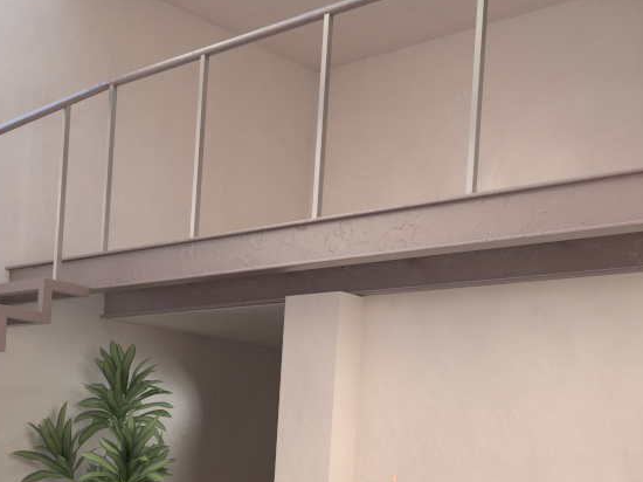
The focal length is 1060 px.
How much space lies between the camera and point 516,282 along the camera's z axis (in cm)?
494

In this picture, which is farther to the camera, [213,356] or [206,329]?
[213,356]

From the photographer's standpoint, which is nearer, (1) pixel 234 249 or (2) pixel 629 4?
(1) pixel 234 249

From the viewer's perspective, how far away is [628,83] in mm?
6890

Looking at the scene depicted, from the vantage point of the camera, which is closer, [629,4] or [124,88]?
[629,4]

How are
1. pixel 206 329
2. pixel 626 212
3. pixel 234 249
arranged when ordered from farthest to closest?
pixel 206 329
pixel 234 249
pixel 626 212

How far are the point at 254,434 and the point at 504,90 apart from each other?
10.0 feet

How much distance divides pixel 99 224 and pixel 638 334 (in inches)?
157

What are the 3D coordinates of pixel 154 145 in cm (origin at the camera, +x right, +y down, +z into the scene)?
(-114, -62, 768)

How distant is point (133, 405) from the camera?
6.75 metres

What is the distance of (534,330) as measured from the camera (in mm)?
4825

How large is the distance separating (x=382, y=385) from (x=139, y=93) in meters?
3.21

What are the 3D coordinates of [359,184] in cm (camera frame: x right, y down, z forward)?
(29, -41, 836)

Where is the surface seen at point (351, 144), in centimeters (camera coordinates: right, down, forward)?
(24, -71, 851)

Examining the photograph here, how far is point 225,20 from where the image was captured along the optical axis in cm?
811

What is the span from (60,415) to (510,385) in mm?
3126

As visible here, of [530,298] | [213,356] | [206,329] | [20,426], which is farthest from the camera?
[213,356]

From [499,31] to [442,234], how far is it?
365 centimetres

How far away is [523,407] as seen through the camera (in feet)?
15.7

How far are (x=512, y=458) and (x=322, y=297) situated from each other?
137cm

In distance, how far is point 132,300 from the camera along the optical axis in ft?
22.9

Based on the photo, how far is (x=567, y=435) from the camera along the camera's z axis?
4.58m

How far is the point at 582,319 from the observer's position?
15.3ft
